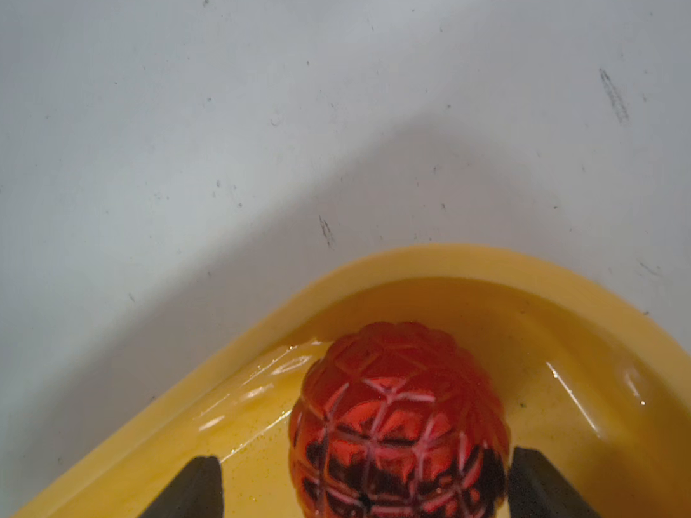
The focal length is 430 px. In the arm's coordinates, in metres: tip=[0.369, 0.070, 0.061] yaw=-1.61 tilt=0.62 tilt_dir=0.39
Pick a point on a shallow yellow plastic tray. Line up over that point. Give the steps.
Shallow yellow plastic tray: at (606, 393)
Going straight down, the gripper lands at: (348, 476)
Error right in the picture ≈ 0.066 m
Error up in the picture ≈ 0.011 m
Picture right, in the arm's axes = (cos(yaw), sin(yaw)) = (cos(-1.61), sin(-1.61)) = (-0.039, -0.999)
Picture up, in the arm's axes = (-sin(yaw), cos(yaw)) = (0.999, -0.039)
Move = error right × picture right + error up × picture up = 0.066 × (-0.039, -0.999) + 0.011 × (0.999, -0.039) = (0.008, -0.066) m
Target = tip + move = (0.369, 0.070) + (0.008, -0.066) = (0.377, 0.004) m
Length of the move = √(0.008² + (-0.066)²) = 0.066 m
Lined up before moving (within 0.02 m)? 0.066 ≥ 0.02, so no
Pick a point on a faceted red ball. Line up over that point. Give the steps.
Faceted red ball: at (398, 428)
Going straight down, the gripper lands at: (348, 476)
Error right in the picture ≈ 0.013 m
Error up in the picture ≈ 0.013 m
Picture right, in the arm's axes = (cos(yaw), sin(yaw)) = (cos(-1.61), sin(-1.61)) = (-0.039, -0.999)
Picture up, in the arm's axes = (-sin(yaw), cos(yaw)) = (0.999, -0.039)
Move = error right × picture right + error up × picture up = 0.013 × (-0.039, -0.999) + 0.013 × (0.999, -0.039) = (0.012, -0.013) m
Target = tip + move = (0.369, 0.070) + (0.012, -0.013) = (0.381, 0.057) m
Length of the move = √(0.012² + (-0.013)²) = 0.018 m
Lined up before moving (within 0.02 m)? 0.018 < 0.02, so yes
